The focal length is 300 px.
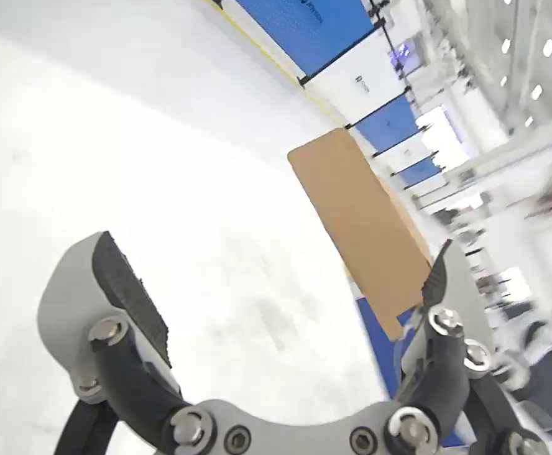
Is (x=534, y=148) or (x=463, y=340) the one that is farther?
(x=534, y=148)

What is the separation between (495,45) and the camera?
551.6 cm

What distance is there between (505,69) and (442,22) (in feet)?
5.334

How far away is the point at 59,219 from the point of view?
0.876 feet

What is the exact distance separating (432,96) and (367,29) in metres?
3.870

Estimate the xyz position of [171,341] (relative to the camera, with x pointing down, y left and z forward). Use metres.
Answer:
(0.114, 0.105, 0.300)

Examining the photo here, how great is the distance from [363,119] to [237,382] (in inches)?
184.71

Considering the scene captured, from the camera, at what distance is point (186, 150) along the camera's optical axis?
444 millimetres

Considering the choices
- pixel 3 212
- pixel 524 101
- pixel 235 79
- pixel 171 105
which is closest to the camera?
pixel 3 212

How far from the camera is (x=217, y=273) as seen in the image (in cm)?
38.9

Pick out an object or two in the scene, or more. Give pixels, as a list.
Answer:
- carton (363, 224)

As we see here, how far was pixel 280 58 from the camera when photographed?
3.369 meters

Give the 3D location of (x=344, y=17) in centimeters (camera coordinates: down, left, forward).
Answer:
(-213.5, -68.6, 295.6)

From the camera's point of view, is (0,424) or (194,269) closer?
(0,424)

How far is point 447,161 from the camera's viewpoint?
19.797 feet

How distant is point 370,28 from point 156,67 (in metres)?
2.518

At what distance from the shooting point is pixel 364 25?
3.049m

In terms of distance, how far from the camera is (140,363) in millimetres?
73
